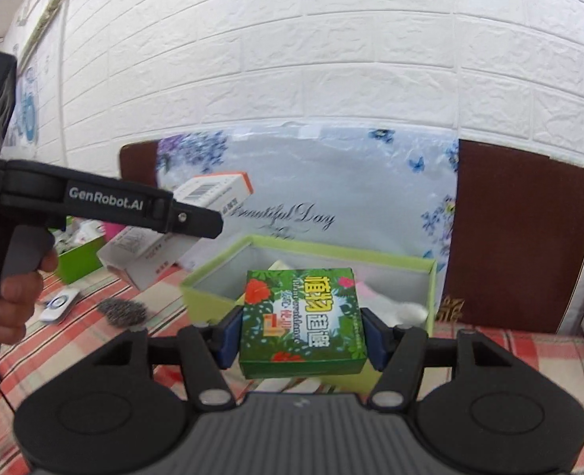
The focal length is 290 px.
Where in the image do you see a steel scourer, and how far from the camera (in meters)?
(122, 311), 0.369 meters

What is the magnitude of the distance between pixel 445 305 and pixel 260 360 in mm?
338

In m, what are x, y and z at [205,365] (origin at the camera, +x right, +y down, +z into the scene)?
(-0.023, 0.033, 0.069)

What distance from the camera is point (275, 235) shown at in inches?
17.32

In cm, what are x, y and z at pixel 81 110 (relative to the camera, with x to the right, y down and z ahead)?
(-59.1, -35.4, 60.9)

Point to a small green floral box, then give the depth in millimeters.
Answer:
(302, 317), 128 millimeters

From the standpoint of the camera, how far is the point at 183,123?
0.472m

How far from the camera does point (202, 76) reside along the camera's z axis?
0.422 metres

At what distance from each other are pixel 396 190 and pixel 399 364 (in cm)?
30.2

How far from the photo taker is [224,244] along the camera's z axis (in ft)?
1.616

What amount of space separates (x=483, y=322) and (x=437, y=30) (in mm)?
395

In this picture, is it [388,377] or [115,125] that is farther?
[115,125]

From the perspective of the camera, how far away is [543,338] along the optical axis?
279mm

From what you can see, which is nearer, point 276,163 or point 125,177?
point 276,163

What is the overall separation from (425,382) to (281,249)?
0.272 m

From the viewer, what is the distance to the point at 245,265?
1.466 feet

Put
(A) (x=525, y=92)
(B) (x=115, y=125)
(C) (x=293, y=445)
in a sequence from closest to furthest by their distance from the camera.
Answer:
(C) (x=293, y=445) < (A) (x=525, y=92) < (B) (x=115, y=125)

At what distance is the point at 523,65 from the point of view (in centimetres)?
22.7

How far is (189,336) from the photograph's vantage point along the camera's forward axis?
0.279ft

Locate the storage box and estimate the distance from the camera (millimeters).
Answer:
[379,258], 373 millimeters
